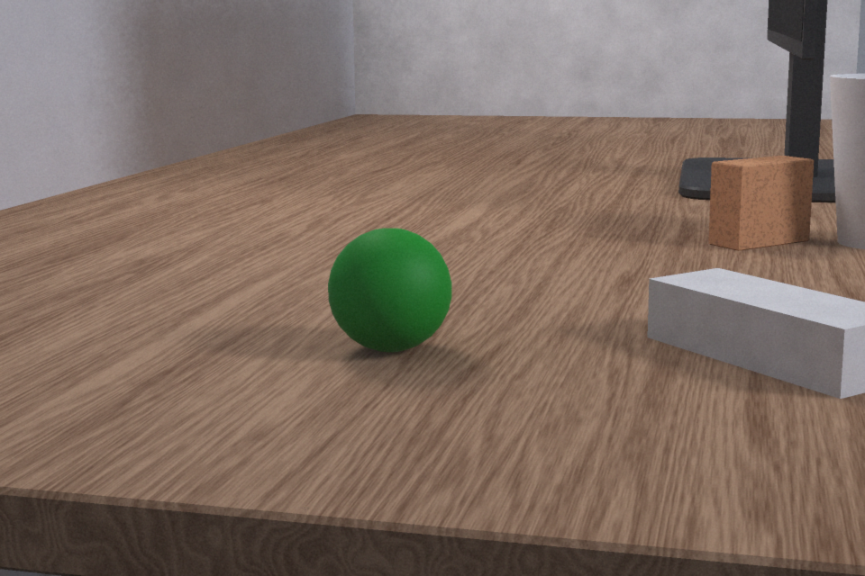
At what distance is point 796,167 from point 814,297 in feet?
0.949

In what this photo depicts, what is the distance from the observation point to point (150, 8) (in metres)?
1.234

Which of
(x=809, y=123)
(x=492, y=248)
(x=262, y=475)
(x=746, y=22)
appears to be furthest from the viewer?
(x=746, y=22)

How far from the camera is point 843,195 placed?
2.652 feet

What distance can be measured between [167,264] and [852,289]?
0.408 metres

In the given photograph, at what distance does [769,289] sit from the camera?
564 mm

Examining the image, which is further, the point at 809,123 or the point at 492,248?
the point at 809,123

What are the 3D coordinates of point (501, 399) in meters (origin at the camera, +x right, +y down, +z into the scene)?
(0.028, 0.045, 0.503)

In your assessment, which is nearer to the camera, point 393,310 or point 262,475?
point 262,475

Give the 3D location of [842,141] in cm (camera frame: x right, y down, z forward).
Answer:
(26.2, -9.4, 80.0)

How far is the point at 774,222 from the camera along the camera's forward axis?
81.4cm

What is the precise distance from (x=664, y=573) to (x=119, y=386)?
0.853 feet

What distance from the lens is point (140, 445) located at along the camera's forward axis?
0.454 metres

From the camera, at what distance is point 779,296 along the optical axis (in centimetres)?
54.9

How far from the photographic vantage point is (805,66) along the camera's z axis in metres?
1.055

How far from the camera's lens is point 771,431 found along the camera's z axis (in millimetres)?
461

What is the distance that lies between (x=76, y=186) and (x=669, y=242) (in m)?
0.555
